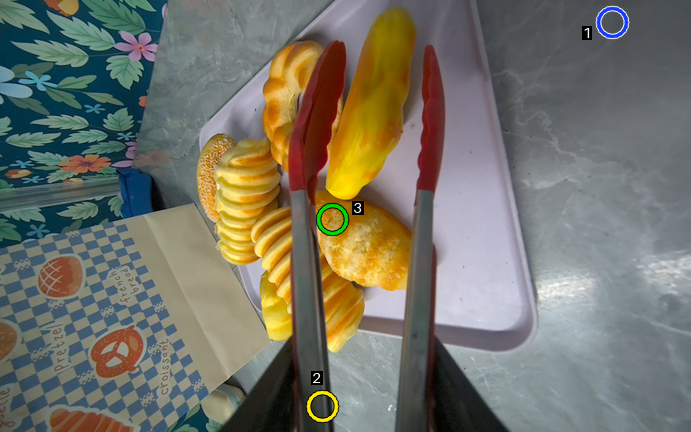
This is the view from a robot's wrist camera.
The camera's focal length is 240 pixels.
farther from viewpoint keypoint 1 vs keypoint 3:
keypoint 3
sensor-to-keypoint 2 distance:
7 cm
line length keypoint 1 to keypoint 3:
19 cm
